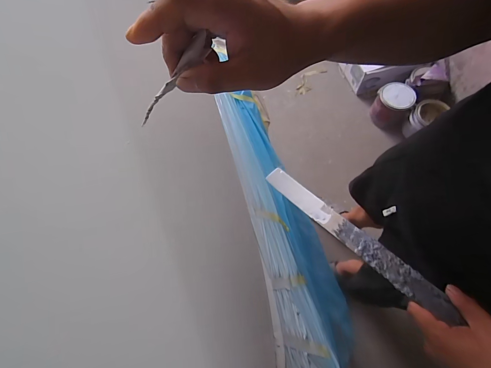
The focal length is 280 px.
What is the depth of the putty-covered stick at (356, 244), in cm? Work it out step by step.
Endpoints: (271, 171), (462, 325)
True size ≈ 33.2 cm
Apparent size = √((462 - 271)² + (325 - 171)²) = 245 px
Depth = focal length · true size / apparent size = 280 · 33.2 / 245 = 37.9 cm
